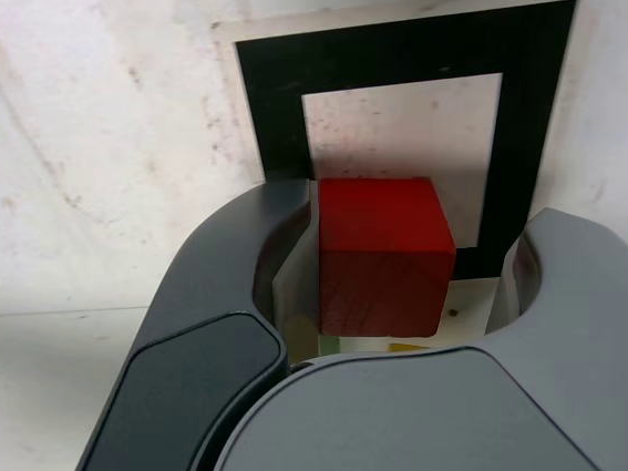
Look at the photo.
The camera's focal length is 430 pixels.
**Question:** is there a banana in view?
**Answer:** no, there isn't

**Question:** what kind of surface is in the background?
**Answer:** a scuffed, stained white surface

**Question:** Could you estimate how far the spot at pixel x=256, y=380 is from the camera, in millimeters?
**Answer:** 65 mm

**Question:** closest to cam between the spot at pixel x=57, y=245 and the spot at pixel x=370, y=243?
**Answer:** the spot at pixel x=370, y=243

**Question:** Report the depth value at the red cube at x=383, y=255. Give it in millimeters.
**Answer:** 122 mm

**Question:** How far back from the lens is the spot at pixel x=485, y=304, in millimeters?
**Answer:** 196 mm

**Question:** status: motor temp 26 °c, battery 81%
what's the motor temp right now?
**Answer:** 26 °c

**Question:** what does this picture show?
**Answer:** a grey robot gripper is around a red cube over a scuffed white surface marked with a black square outline.

